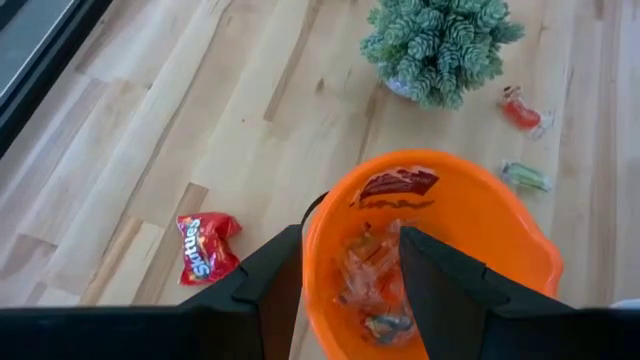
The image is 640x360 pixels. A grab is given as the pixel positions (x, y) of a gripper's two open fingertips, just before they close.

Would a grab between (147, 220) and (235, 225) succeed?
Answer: No

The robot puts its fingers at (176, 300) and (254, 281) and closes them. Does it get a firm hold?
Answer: No

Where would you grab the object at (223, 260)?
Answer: [[173, 253], [249, 241]]

